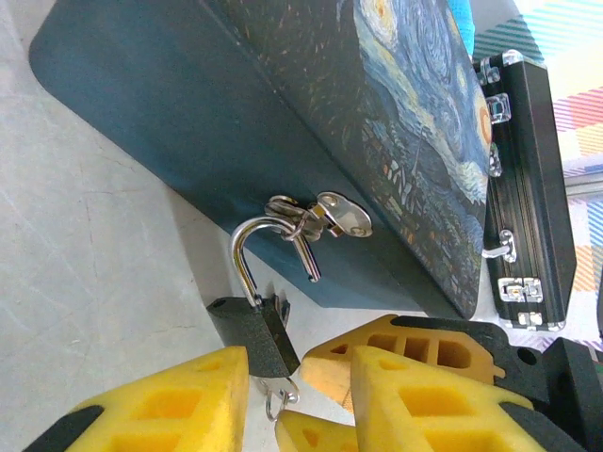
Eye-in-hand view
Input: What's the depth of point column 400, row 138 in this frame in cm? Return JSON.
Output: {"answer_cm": 11.5}
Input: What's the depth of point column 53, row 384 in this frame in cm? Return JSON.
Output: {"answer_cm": 10.5}
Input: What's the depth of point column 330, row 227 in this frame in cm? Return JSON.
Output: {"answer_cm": 11.3}
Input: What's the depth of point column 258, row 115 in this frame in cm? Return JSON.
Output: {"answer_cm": 8.8}
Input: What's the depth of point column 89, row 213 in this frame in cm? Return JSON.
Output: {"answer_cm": 11.6}
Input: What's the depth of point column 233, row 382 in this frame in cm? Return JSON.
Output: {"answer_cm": 7.3}
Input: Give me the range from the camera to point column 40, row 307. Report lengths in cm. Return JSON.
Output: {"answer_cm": 10.4}
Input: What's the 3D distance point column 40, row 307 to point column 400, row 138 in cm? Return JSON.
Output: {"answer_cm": 11.7}
